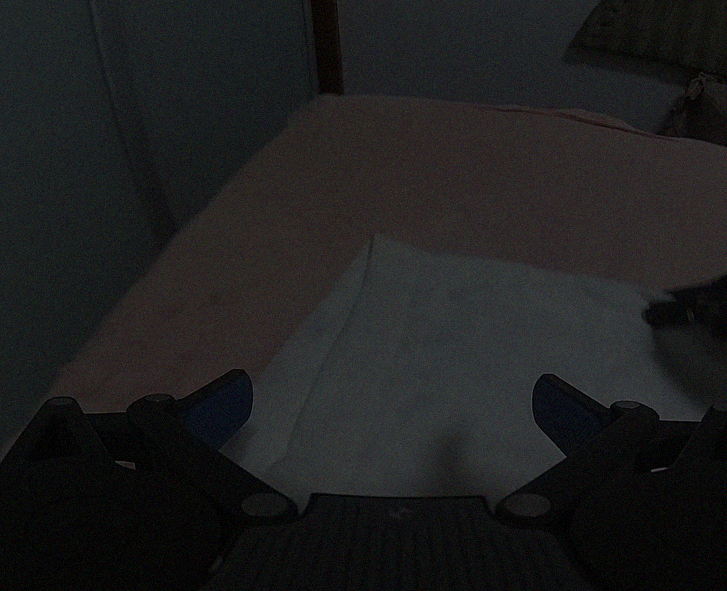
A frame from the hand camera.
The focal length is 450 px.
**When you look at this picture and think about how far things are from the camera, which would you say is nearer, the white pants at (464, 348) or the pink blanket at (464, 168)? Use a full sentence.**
Between the white pants at (464, 348) and the pink blanket at (464, 168), the one more in the foreground is the white pants.

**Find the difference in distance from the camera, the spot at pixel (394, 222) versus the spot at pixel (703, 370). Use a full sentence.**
Subtracting the depth of the spot at pixel (703, 370) from that of the spot at pixel (394, 222) gives 12.3 centimeters.

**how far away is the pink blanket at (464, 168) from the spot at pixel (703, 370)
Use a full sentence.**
The distance from the spot at pixel (703, 370) to the pink blanket at (464, 168) is 27.2 centimeters.

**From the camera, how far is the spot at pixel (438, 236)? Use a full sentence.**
The spot at pixel (438, 236) has a depth from the camera of 32.5 centimeters.

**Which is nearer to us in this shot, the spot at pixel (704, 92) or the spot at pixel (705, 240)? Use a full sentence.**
Comparing the spot at pixel (704, 92) and the spot at pixel (705, 240), the smaller distance from the camera belongs to the spot at pixel (705, 240).

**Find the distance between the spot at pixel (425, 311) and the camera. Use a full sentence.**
From where the picture was taken, the spot at pixel (425, 311) is about 27.4 centimeters away.

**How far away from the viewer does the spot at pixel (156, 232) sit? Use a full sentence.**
The depth of the spot at pixel (156, 232) is 74.5 centimeters.

